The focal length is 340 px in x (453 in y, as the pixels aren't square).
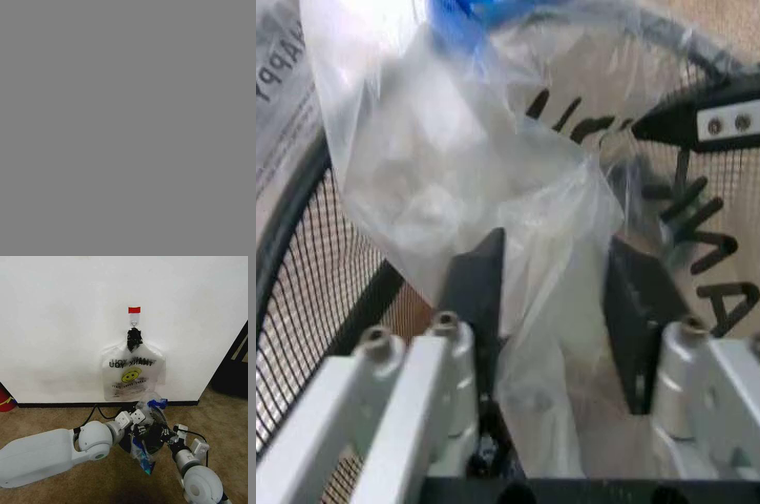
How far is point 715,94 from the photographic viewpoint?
0.143 meters

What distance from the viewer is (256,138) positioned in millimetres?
270

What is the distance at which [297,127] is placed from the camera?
0.974ft

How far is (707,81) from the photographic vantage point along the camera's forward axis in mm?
147

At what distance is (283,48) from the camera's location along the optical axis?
28.9cm

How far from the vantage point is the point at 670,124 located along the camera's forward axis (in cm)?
15.8

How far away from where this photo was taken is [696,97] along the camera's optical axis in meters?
0.148

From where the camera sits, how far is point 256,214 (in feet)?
0.888

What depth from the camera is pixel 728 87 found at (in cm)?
14.0

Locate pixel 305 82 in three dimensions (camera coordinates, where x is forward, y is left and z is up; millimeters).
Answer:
(304, 176, 111)
